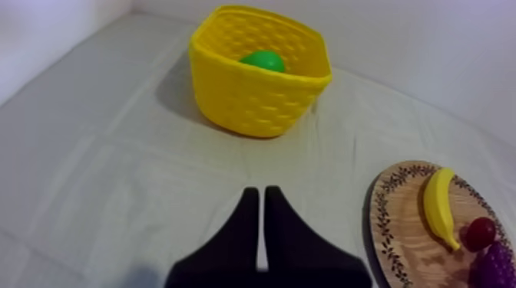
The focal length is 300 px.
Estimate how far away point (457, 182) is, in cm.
45.1
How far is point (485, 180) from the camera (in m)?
0.504
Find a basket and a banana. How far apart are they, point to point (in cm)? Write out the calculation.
Basket: pixel (253, 100), depth ≈ 36.9 cm
Banana: pixel (440, 206), depth ≈ 36.0 cm
Gap across the image ≈ 30.2 cm
Depth gap = 36.9 - 36.0 = 0.9 cm
Total distance = sqrt(gap across the image^2 + depth gap^2) = sqrt(30.2^2 + 0.9^2) = 30.2 cm
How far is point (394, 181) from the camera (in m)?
0.412
